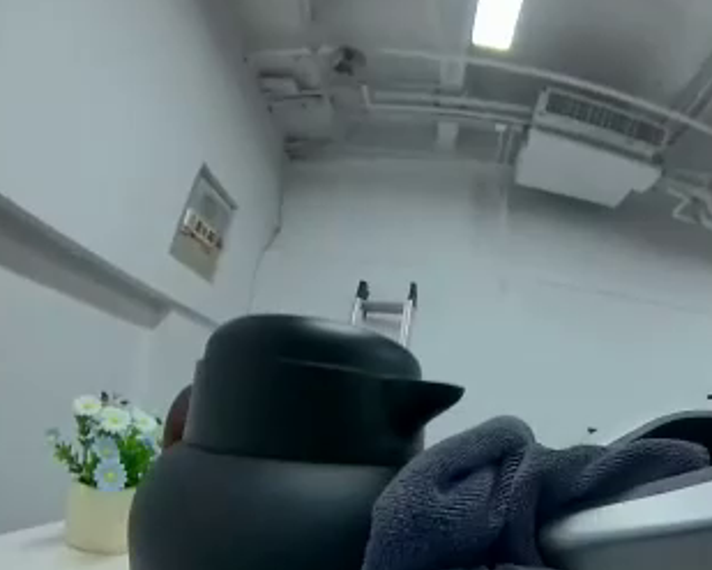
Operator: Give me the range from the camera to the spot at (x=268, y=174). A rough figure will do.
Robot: 113 inches
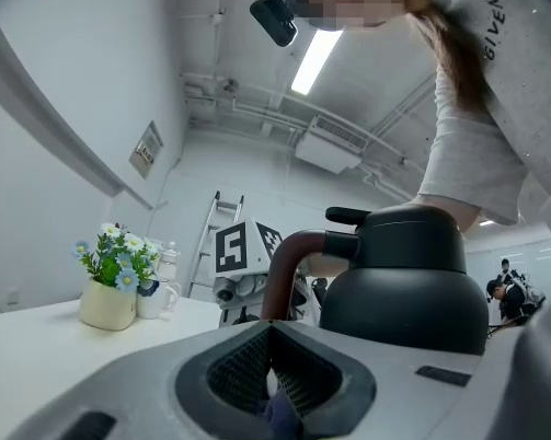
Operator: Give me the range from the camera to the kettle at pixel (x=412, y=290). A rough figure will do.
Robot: 3 inches
